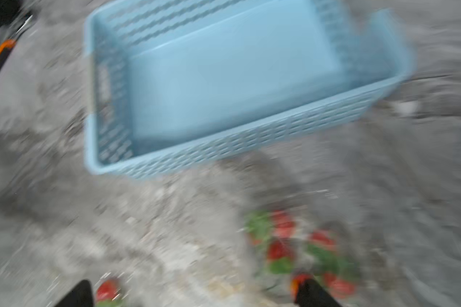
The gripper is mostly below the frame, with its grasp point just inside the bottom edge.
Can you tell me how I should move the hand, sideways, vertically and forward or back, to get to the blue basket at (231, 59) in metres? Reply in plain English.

The fingertips need to go 0.041 metres right, 0.049 metres up and 0.303 metres forward.

